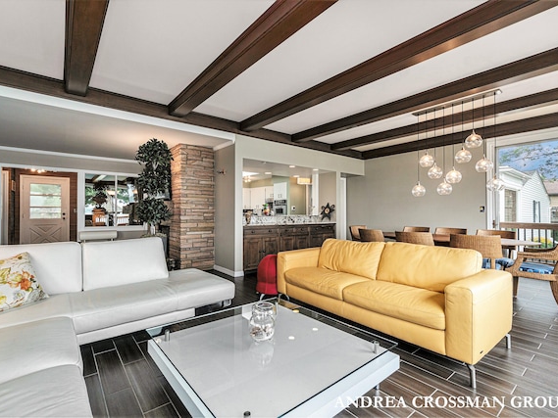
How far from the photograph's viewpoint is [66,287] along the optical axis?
2.53 meters

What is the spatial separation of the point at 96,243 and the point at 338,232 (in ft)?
17.6

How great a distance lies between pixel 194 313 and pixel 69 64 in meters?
2.77

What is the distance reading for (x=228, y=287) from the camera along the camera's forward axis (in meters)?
2.94

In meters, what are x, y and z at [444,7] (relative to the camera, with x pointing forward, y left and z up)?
(2.24, -1.30, 1.58)

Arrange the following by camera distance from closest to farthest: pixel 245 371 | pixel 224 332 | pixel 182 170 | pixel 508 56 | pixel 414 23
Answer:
pixel 245 371
pixel 224 332
pixel 414 23
pixel 508 56
pixel 182 170

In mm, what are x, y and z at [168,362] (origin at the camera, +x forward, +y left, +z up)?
(1585, 628, -871)

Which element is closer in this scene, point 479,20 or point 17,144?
point 479,20

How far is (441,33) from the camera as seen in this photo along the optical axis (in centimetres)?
246

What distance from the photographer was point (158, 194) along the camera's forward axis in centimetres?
438

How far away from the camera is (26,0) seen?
207cm

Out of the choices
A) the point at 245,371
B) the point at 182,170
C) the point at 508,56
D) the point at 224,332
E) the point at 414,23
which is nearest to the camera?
the point at 245,371

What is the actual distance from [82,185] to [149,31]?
539 cm

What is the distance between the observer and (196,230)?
5.34 m

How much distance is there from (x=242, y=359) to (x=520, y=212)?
20.1ft

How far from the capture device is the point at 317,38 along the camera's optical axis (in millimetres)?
2625

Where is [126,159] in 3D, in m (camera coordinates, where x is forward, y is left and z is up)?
(6.89, 3.75, 1.23)

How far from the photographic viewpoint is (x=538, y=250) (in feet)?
11.8

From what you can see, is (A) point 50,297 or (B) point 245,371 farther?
(A) point 50,297

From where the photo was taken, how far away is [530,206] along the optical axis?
209 inches

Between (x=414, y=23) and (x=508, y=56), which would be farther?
(x=508, y=56)

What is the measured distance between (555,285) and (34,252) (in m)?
5.41

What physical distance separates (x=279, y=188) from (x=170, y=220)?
4007mm
